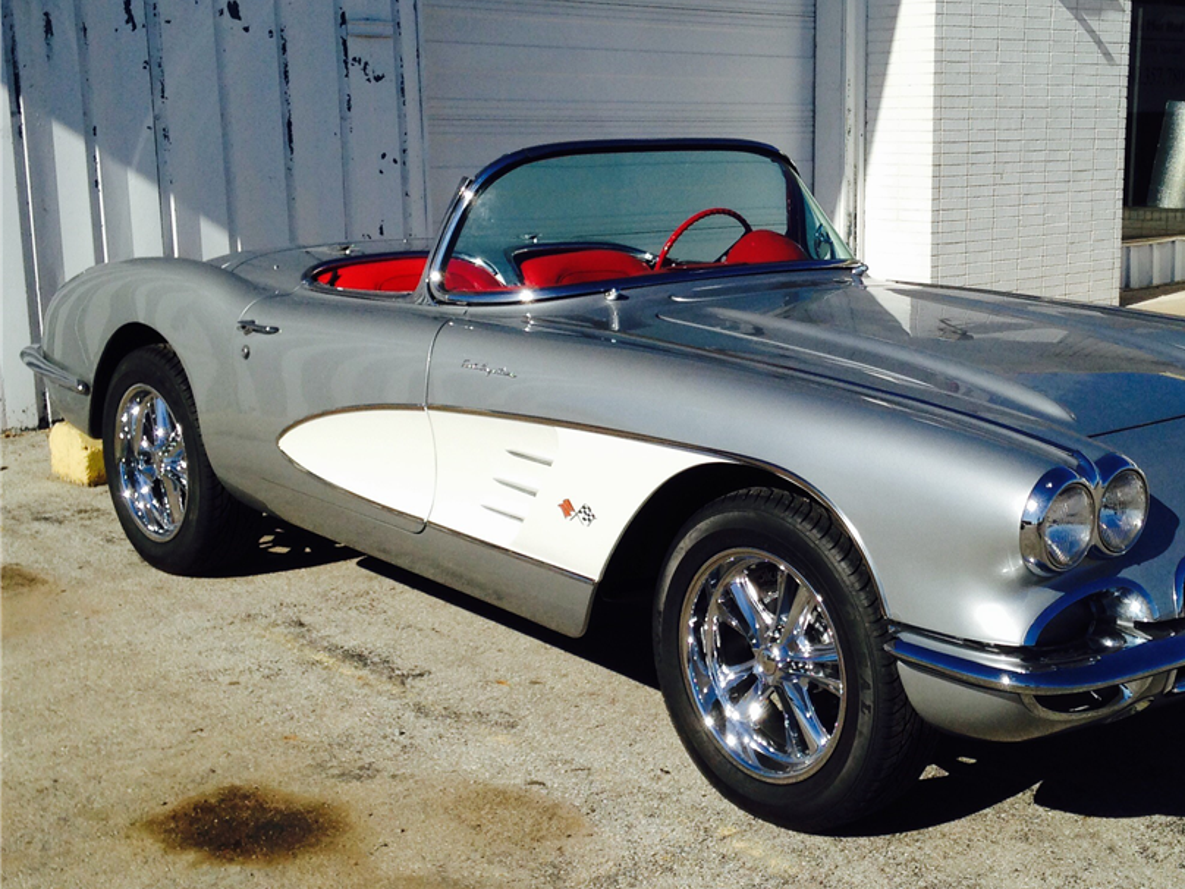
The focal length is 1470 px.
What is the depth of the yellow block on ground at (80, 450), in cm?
603.5
